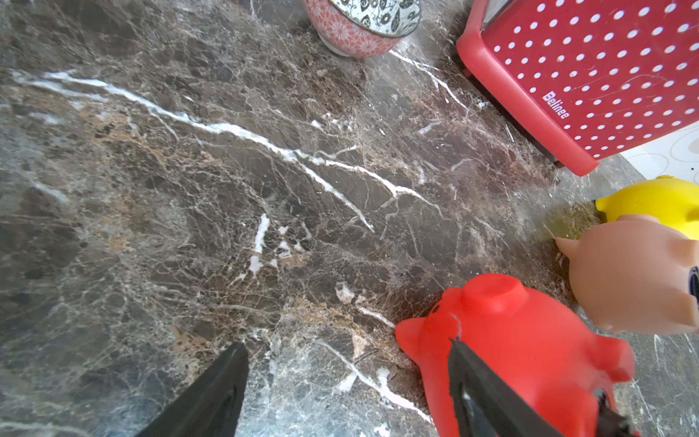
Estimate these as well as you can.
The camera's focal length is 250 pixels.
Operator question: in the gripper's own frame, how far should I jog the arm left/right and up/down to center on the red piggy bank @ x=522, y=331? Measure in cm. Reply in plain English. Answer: The alignment correction needed for the red piggy bank @ x=522, y=331 in gripper coordinates is 9.3 cm to the right and 2.0 cm down.
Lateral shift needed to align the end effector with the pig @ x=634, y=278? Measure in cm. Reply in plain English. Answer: With respect to the gripper tips, the lateral displacement of the pig @ x=634, y=278 is 29.0 cm to the right.
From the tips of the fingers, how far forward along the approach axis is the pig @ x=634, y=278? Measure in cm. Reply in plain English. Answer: The forward distance from the fingertips along the gripper's axis to the pig @ x=634, y=278 is 13.1 cm.
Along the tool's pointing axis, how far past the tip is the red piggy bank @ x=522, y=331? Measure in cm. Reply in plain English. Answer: Along the gripper's pointing direction, the red piggy bank @ x=522, y=331 lies ahead of the fingertips by 2.7 cm.
